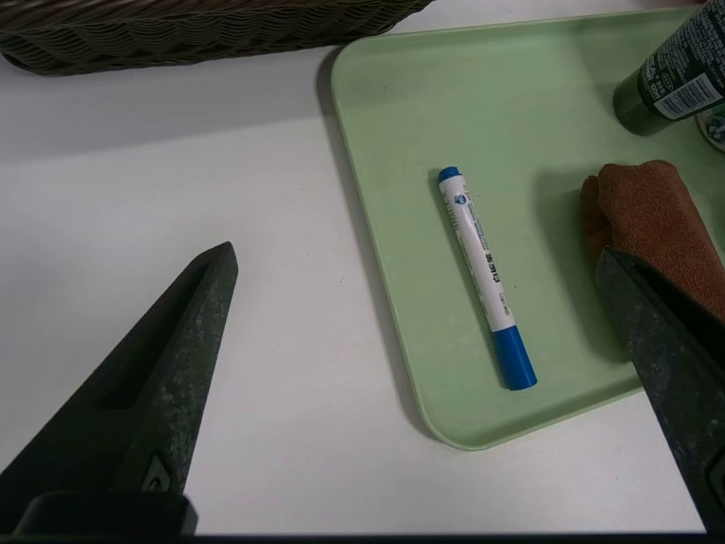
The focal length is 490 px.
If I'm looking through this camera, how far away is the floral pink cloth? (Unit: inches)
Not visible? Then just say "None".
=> None
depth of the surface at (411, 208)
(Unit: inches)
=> about 12 inches
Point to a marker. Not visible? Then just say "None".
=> (485, 273)
